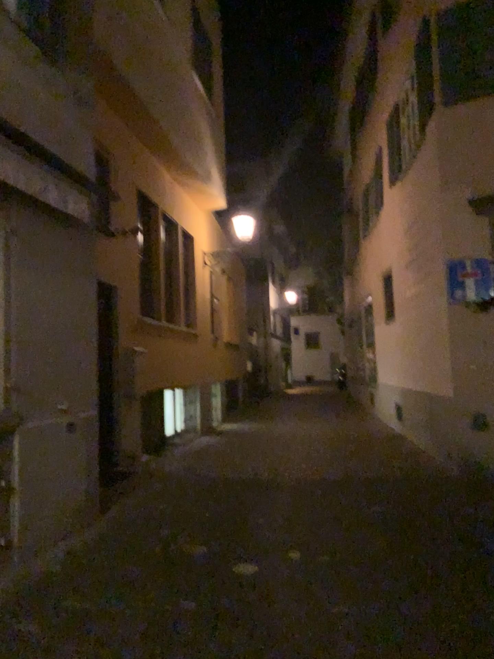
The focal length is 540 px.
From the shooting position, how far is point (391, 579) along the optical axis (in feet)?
11.8

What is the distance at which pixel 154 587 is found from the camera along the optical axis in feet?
11.6

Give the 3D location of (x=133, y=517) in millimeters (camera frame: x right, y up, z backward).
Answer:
(-1026, -1784, -4945)

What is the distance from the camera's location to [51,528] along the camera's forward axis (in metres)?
4.28

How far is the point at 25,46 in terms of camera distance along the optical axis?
433 centimetres

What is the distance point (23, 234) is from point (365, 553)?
3572mm

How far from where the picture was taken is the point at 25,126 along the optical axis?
429cm

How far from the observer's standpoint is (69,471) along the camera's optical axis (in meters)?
4.64

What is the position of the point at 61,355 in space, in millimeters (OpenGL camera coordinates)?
(-1596, -285, -4684)

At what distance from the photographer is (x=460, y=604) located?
3234 millimetres

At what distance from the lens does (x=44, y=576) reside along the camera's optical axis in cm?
364

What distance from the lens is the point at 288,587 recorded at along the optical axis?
3.55m

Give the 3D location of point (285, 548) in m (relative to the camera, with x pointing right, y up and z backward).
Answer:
(0.31, -1.76, -4.21)

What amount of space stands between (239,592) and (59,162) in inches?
139
